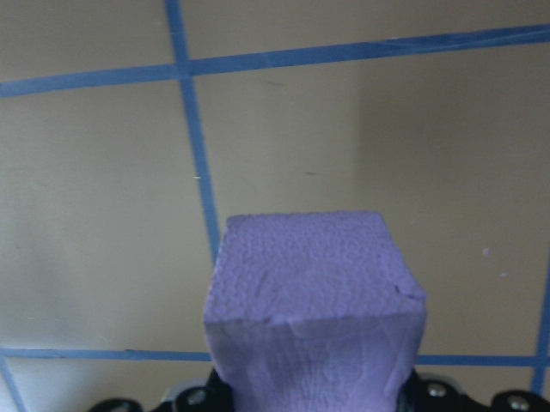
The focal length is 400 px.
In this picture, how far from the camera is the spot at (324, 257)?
Somewhere near 12.2 cm.
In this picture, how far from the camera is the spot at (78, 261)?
Somewhere near 32.9 cm.
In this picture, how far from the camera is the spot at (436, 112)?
Somewhere near 25.1 cm.
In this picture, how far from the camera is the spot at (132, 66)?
Somewhere near 26.5 cm.
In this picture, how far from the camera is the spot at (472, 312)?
Somewhere near 30.0 cm.
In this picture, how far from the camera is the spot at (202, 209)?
Somewhere near 29.7 cm.
